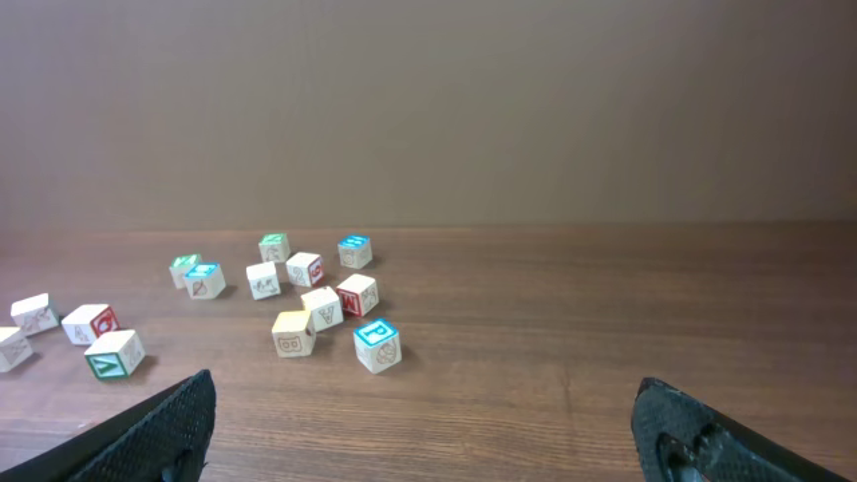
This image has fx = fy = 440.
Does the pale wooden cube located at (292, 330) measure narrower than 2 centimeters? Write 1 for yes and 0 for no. 0
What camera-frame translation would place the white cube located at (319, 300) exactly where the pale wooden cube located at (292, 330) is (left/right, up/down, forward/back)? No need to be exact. left by 1 centimeter / down by 2 centimeters / back by 4 centimeters
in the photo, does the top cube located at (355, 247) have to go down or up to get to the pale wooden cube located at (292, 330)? down
